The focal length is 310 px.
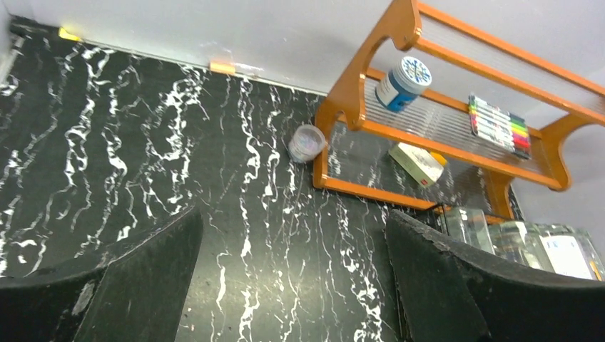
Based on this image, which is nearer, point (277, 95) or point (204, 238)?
point (204, 238)

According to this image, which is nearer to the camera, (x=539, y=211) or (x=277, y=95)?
(x=277, y=95)

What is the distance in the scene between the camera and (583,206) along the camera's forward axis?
0.71 meters

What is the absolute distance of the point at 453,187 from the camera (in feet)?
2.41

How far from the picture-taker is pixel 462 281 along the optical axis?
7.8cm

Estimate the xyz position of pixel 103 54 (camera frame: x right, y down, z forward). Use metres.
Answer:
(-0.348, -0.216, 0.550)

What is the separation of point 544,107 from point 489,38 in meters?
0.47

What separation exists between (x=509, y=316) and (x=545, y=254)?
1.742 ft

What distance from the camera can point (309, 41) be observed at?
0.61 meters

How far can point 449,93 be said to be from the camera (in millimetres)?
690

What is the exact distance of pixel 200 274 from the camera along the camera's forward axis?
0.45m

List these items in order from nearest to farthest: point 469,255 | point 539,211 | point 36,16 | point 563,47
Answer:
point 469,255 → point 36,16 → point 563,47 → point 539,211

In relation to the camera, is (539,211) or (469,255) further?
(539,211)

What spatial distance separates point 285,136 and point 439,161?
357 mm

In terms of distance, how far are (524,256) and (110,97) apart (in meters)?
0.72

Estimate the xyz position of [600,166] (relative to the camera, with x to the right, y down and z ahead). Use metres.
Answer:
(0.689, -0.017, 0.692)

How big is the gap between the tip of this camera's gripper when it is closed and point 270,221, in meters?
0.39

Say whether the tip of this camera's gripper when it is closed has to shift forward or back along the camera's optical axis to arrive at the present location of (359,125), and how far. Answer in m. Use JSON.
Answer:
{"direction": "forward", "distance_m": 0.325}

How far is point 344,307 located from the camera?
0.51m

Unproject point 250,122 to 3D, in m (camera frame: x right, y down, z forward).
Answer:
(-0.092, -0.101, 0.603)

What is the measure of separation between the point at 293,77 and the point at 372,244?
1.291ft

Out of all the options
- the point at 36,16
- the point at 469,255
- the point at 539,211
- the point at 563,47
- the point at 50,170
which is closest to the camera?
the point at 469,255

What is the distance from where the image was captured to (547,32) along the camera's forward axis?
63.0cm

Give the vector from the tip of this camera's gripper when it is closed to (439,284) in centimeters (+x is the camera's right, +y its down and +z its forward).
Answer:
(4.5, 1.5, -5.8)

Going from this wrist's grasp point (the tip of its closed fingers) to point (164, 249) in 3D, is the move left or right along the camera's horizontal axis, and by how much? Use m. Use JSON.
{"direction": "left", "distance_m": 0.044}

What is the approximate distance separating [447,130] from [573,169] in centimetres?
43.5

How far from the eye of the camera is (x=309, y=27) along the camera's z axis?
587 millimetres
